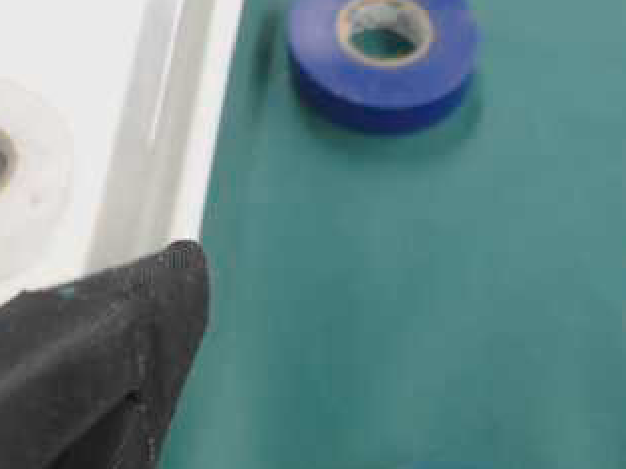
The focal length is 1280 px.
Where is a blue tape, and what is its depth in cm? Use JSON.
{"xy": [391, 95], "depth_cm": 48.0}
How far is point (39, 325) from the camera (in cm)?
12.6
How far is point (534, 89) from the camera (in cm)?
51.2
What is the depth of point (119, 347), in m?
0.135
